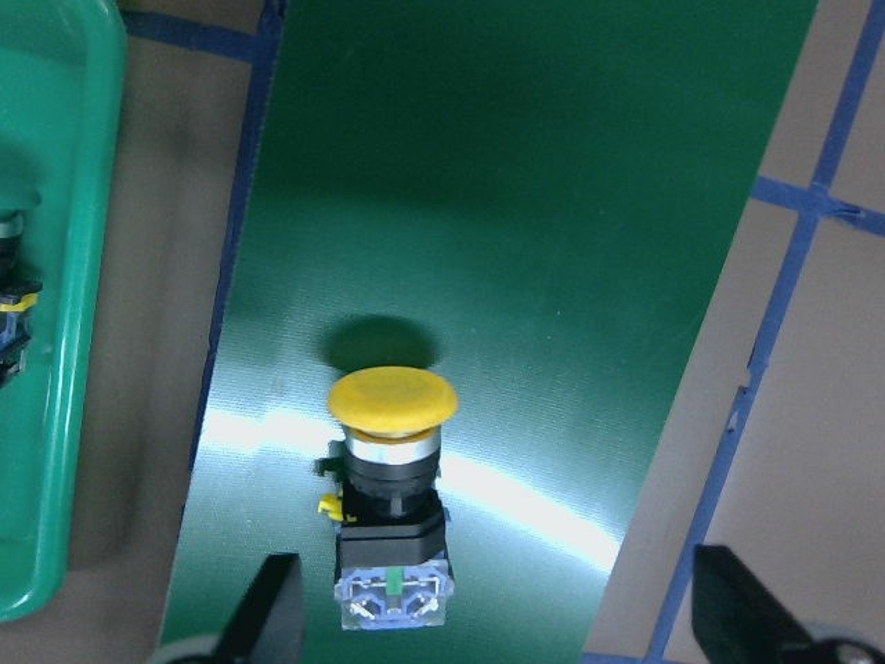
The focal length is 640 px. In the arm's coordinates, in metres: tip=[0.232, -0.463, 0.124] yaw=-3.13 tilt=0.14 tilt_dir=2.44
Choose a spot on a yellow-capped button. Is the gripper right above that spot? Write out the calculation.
Yellow-capped button: pixel (389, 401)
Where the gripper would land: (461, 468)
Offset right in the picture ≈ -0.023 m
Offset up in the picture ≈ 0.032 m
Picture right, in the arm's axes = (cos(yaw), sin(yaw)) = (cos(-3.13), sin(-3.13)) = (-1.000, -0.012)
Picture up, in the arm's axes = (-sin(yaw), cos(yaw)) = (0.012, -1.000)
Move = offset right × picture right + offset up × picture up = -0.023 × (-1.000, -0.012) + 0.032 × (0.012, -1.000) = (0.023, -0.032) m
New position = tip + move = (0.232, -0.463) + (0.023, -0.032) = (0.255, -0.495) m
Distance to move = √(0.023² + (-0.032)²) = 0.039 m
Lined up (within 0.02 m)? 0.039 ≥ 0.02, so no
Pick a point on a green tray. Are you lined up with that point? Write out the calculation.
Green tray: pixel (62, 47)
Where the gripper would land: (461, 468)
Offset right in the picture ≈ -0.133 m
Offset up in the picture ≈ 0.147 m
Picture right, in the arm's axes = (cos(yaw), sin(yaw)) = (cos(-3.13), sin(-3.13)) = (-1.000, -0.012)
Picture up, in the arm's axes = (-sin(yaw), cos(yaw)) = (0.012, -1.000)
Move = offset right × picture right + offset up × picture up = -0.133 × (-1.000, -0.012) + 0.147 × (0.012, -1.000) = (0.135, -0.145) m
New position = tip + move = (0.232, -0.463) + (0.135, -0.145) = (0.367, -0.608) m
Distance to move = √(0.135² + (-0.145)²) = 0.198 m
Lined up (within 0.02 m)? 0.198 ≥ 0.02, so no
